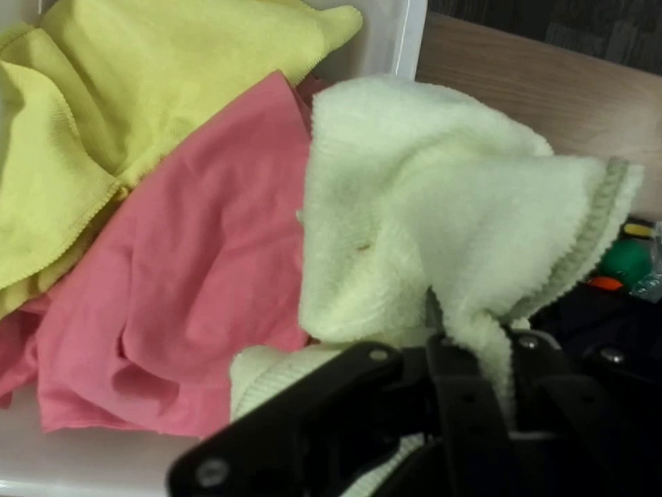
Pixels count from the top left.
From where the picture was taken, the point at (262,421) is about 98mm away.
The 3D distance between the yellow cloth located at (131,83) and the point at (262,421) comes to 320mm.
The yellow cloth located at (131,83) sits 356mm from the camera.
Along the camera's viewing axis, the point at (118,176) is 339mm out.
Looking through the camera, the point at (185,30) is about 325mm away.
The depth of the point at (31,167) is 324mm.
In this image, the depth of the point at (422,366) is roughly 118mm.
